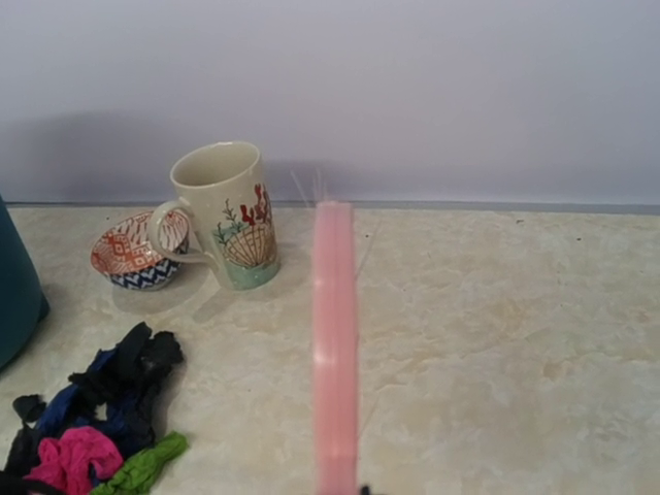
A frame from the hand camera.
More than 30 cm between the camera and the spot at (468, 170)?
Yes.

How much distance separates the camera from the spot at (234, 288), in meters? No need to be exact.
0.57

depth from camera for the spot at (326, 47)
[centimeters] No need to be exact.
58

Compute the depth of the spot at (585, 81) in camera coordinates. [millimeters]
526

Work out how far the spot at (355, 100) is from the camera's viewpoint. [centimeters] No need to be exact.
61

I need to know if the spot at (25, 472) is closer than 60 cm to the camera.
Yes.

